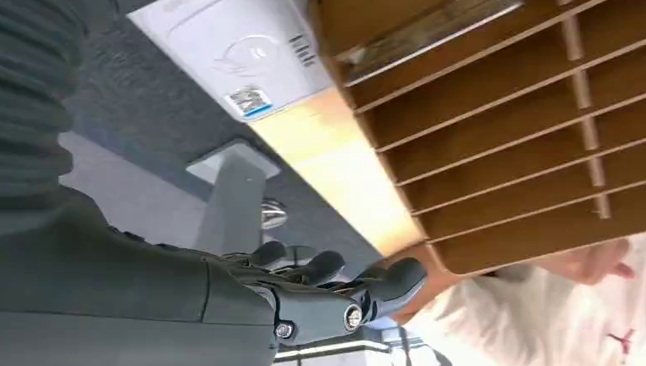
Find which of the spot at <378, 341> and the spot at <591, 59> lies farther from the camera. spot at <378, 341>
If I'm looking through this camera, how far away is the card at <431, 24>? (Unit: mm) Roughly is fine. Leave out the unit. 141
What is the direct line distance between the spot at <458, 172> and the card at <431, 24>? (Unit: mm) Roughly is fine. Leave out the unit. 105
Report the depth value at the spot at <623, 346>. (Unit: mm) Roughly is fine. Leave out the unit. 655
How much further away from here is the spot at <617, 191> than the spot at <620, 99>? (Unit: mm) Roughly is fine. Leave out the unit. 48
